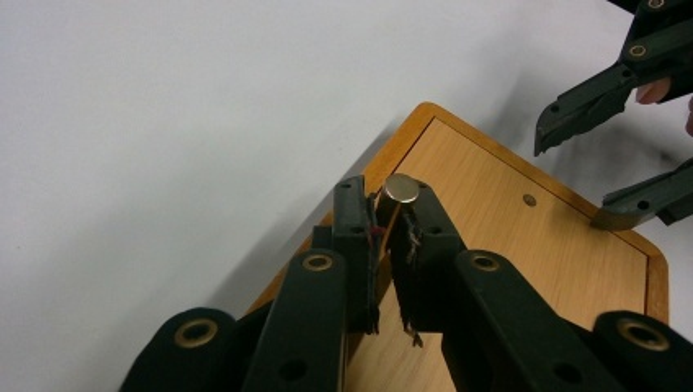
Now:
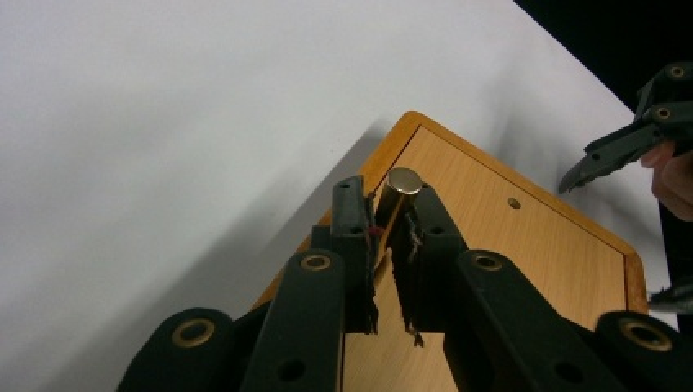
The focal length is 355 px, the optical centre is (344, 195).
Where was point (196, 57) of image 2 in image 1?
[210, 82]
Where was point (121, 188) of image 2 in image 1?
[144, 202]
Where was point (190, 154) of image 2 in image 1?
[203, 167]
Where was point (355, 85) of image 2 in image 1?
[367, 83]
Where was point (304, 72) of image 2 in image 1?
[313, 79]
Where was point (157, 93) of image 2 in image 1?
[176, 118]
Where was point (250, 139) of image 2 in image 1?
[260, 147]
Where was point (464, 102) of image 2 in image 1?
[494, 81]
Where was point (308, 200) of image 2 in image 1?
[316, 197]
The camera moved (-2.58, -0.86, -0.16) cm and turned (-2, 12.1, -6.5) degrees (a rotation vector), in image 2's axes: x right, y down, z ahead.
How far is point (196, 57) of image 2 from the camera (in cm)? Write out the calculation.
In image 1: (210, 82)
Lens distortion: small
Corrected for the turn = (210, 82) rotated by (2, -12.1, 6.5) degrees = (130, 34)
Shift in x = 130 - 196 = -66 px
Pixels from centre = 130 - 344 = -214 px
Depth = (focal length · move right - pixels from centre · move ahead) / shift = (355 · (-2.58) - (-214) · (-0.16)) / (-66) = (-915.9 - 34.24) / (-66) = -950.14 / (-66) = 14.4 cm
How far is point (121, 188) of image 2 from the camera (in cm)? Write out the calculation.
In image 1: (144, 202)
Lens distortion: small
Corrected for the turn = (144, 202) rotated by (2, -12.1, 6.5) degrees = (31, 159)
Shift in x = 31 - 121 = -90 px
Pixels from centre = 31 - 344 = -313 px
Depth = (focal length · move right - pixels from centre · move ahead) / shift = (355 · (-2.58) - (-313) · (-0.16)) / (-90) = (-915.9 - 50.08) / (-90) = -965.98 / (-90) = 10.7 cm
